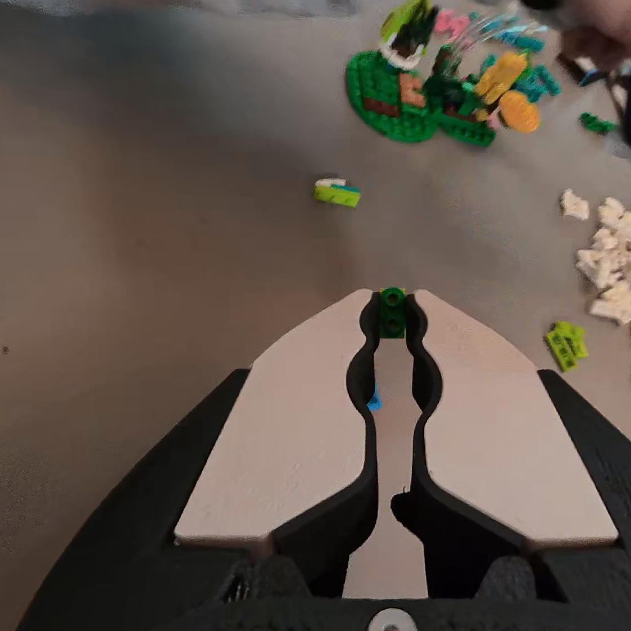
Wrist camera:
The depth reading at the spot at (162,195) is 23 cm.
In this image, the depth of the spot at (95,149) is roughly 23 cm.
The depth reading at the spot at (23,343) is 18 cm.
